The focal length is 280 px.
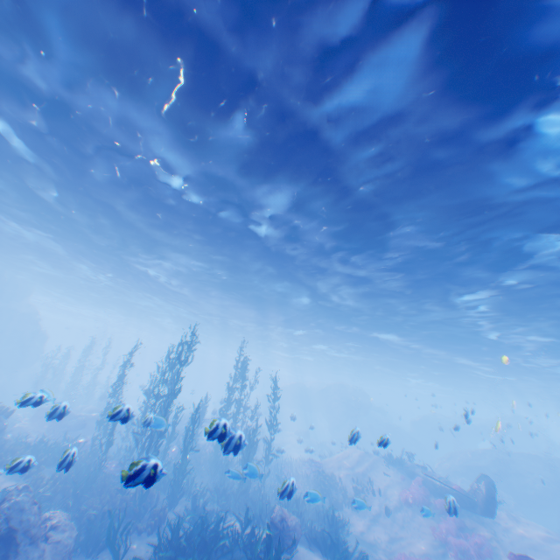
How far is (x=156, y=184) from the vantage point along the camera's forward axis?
1135 cm

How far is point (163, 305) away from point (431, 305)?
26643 mm

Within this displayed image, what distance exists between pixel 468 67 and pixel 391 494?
21616 mm

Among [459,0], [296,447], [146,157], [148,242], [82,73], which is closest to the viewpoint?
[459,0]

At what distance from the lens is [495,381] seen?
33688 mm

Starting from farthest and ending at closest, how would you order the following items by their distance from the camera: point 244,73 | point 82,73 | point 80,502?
point 80,502 > point 82,73 > point 244,73

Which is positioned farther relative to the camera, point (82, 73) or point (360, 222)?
point (360, 222)

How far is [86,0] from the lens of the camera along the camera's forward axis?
598 centimetres

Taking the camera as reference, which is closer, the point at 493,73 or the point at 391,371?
the point at 493,73

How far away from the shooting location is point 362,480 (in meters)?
19.0

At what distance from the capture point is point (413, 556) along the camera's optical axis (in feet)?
41.6

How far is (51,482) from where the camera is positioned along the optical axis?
1243cm

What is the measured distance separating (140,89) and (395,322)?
2018 centimetres

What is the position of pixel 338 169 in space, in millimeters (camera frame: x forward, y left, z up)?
(8812, -1831, 3484)

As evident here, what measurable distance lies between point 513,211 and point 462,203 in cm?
158

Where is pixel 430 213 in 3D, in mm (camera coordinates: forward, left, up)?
(9773, -5268, 2336)

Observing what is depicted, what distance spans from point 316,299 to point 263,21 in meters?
16.0

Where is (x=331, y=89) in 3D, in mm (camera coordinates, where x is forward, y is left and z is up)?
(6664, -1218, 4529)

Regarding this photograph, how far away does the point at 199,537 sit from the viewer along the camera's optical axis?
9164 millimetres

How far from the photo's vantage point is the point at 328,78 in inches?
254

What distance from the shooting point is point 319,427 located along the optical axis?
1965 inches

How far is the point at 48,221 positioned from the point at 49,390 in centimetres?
1166

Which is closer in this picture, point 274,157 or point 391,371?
point 274,157
